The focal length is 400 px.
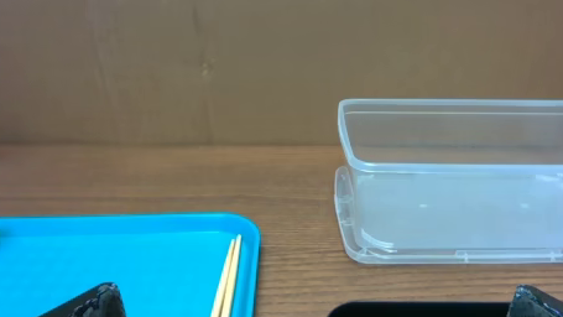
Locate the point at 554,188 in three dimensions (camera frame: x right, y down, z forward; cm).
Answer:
(24.3, 2.7, 33.5)

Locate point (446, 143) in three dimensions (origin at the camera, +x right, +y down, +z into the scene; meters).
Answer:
(0.212, -0.020, 0.500)

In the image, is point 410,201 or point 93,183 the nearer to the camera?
point 410,201

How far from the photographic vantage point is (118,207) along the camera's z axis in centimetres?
49.3

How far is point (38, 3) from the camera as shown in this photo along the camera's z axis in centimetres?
57.8

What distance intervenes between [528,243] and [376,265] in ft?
0.491

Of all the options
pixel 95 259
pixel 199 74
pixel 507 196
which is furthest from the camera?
pixel 199 74

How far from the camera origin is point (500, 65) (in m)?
0.556

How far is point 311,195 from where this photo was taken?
50.1 centimetres

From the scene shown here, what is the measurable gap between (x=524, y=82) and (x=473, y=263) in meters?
0.337

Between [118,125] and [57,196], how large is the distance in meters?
0.166

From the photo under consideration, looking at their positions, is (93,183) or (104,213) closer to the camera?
(104,213)

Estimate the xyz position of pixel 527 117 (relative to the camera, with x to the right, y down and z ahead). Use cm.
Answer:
(30.8, -5.2, 47.6)

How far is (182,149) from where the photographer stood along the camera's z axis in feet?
2.109

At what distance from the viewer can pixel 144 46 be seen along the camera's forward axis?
59.1cm

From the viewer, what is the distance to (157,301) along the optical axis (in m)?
0.347

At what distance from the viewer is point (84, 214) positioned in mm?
482

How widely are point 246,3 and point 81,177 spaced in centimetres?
32.7

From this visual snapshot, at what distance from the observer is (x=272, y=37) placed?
569 mm

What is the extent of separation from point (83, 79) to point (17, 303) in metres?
0.370

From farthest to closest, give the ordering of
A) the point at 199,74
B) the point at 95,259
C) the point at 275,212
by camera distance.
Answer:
1. the point at 199,74
2. the point at 275,212
3. the point at 95,259

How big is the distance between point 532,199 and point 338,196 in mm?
212

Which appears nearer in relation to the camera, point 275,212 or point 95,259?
point 95,259
